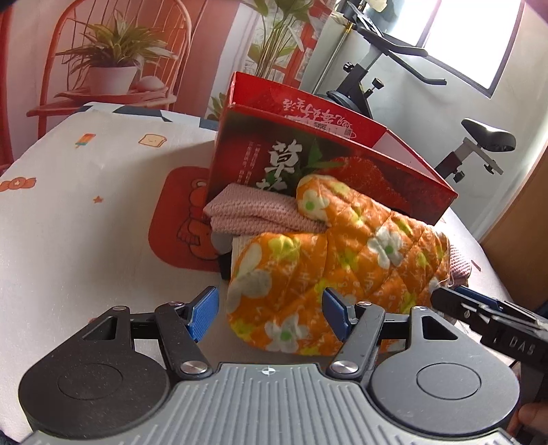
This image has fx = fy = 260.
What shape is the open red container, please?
Rectangular, like a box

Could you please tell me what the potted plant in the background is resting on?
On a chair

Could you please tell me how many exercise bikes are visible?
There is one exercise bike.

Which of the two, the red cardboard box near (325, 164) or the spot at pixel (425, 42), is further from the camera? Reply in plain English.
The spot at pixel (425, 42) sits farther back.

how much farther is the spot at pixel (239, 137) compared to the spot at pixel (81, 323)
Measure in inches. Reply in plain English.
Around 2.5 inches deeper.

Along the viewing direction, how far away is the folded pink knitted cloth near (253, 212)? Measure in inches. Reply in plain English.
Looks like 7.8 inches.

